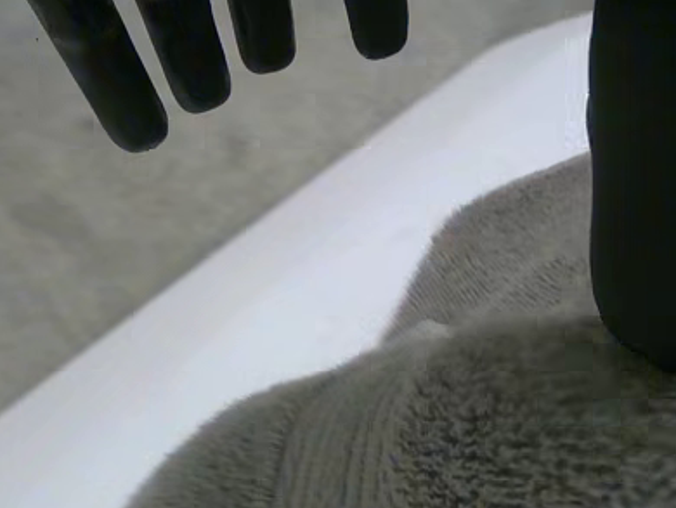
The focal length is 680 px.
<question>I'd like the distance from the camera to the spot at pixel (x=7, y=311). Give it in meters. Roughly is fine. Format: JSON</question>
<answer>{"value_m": 0.53}</answer>
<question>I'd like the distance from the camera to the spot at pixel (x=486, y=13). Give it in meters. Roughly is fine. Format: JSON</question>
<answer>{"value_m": 0.90}</answer>
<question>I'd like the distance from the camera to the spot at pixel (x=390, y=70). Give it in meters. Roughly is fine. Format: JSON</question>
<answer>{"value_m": 0.79}</answer>
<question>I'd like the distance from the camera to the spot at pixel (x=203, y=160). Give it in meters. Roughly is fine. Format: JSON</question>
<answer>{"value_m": 0.63}</answer>
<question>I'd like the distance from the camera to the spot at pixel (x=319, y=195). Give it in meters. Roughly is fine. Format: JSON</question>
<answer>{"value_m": 0.65}</answer>
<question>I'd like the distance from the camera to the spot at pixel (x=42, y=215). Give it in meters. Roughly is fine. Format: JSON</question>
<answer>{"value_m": 0.55}</answer>
